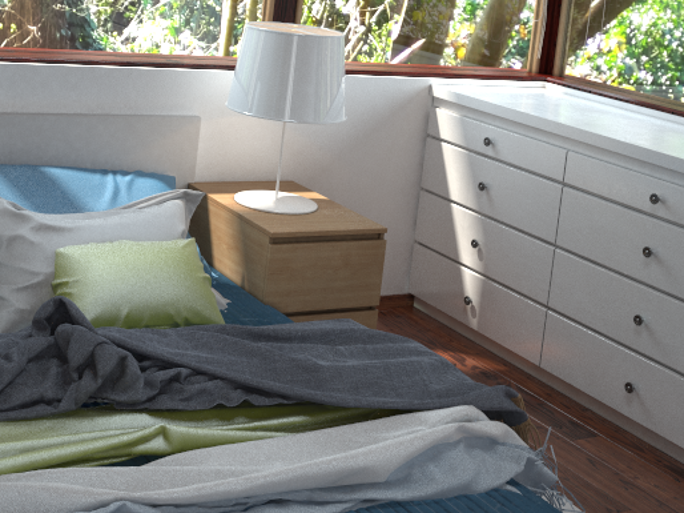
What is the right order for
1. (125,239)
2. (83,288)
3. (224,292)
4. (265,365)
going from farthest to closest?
(224,292) > (125,239) > (83,288) > (265,365)

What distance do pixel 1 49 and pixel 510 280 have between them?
6.31ft

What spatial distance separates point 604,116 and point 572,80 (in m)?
0.67

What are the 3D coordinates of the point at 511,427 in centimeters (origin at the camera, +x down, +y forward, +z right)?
(38, 293, 39)

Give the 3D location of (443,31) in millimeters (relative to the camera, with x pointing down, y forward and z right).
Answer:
(-895, 4667, 418)

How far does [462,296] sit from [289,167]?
0.80 meters

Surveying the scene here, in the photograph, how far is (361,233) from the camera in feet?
12.3

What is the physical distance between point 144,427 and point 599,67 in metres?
2.86

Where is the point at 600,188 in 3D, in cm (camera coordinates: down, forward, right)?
(-22, 384, 83)

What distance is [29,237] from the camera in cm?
318

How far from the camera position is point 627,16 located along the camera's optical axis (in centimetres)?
461

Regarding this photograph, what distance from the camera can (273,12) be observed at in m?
4.21

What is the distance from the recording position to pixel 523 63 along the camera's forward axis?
4.94 meters

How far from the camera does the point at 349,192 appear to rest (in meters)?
4.47

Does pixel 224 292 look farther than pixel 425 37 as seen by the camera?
No

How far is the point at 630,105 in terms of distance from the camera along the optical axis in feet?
14.7

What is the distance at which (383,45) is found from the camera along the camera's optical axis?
4.53m

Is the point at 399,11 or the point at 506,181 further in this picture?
the point at 399,11

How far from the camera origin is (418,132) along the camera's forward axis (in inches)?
180

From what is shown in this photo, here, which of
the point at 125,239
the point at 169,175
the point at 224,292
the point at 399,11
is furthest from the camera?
the point at 399,11

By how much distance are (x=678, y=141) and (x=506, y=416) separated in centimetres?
139

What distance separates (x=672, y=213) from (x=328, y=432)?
58.2 inches

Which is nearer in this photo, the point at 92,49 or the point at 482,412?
the point at 482,412
